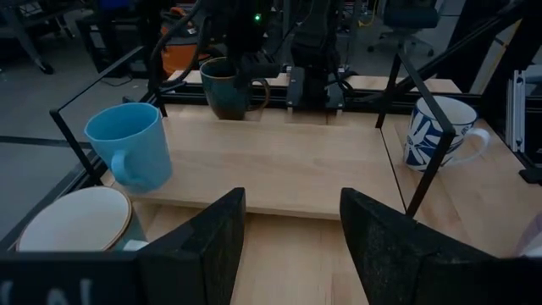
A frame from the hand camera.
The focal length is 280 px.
Query: Copying the photo's arrangement of the teal mug near (229, 98) and the light blue mug near (119, 125) onto a shelf, which side would the light blue mug near (119, 125) occupy, left or right?
Result: left
Query: If a reach ended at the light blue mug near (119, 125) instead of the teal mug near (229, 98), which way must the arm go to fix it, right or left?
Result: right
